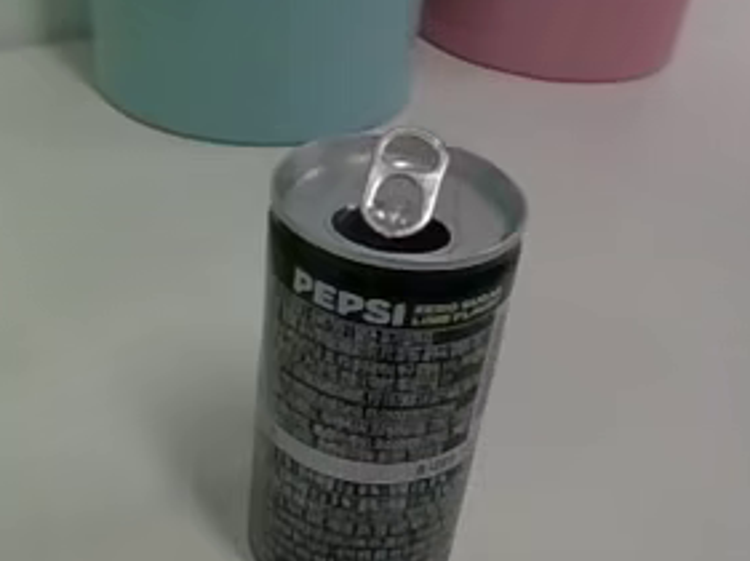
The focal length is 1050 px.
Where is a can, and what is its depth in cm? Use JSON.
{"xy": [385, 303], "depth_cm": 19.8}
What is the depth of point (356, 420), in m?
0.22
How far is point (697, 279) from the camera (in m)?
0.38
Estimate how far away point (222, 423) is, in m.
0.30
